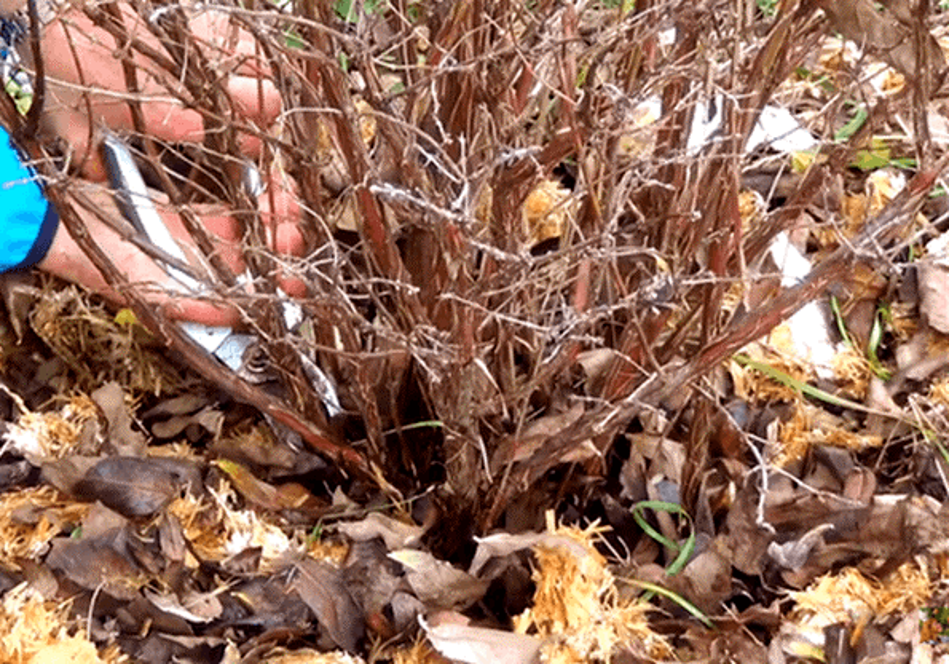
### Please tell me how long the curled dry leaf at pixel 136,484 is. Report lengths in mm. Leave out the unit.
70

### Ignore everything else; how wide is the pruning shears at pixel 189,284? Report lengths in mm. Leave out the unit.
65

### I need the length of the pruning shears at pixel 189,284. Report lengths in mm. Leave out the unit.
186

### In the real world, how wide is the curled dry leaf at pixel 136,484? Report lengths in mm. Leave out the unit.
29

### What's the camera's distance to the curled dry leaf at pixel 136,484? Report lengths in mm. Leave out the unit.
905

